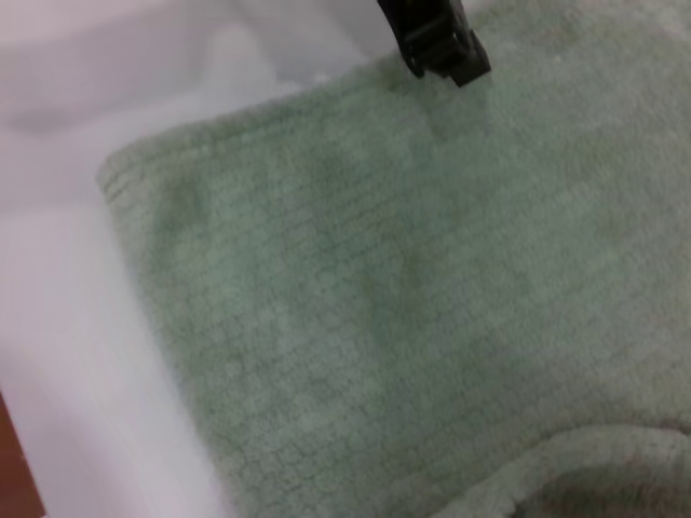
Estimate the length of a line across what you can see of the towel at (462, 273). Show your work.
Real span ≈ 21.0 cm
Endpoints: (381, 63), (531, 450)
Span in the image = √((531 - 381)² + (450 - 63)²) = 415 px
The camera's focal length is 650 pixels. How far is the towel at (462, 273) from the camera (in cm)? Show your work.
Depth = focal length × real span / span in the image = 650 × 21.0 / 415 = 32.9 cm
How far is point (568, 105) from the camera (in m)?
0.35
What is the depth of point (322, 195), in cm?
32.4
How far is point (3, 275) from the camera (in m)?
0.30
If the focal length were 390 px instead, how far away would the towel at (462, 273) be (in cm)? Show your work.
Depth = focal length × real span / span in the image = 390 × 21.0 / 415 = 19.7 cm
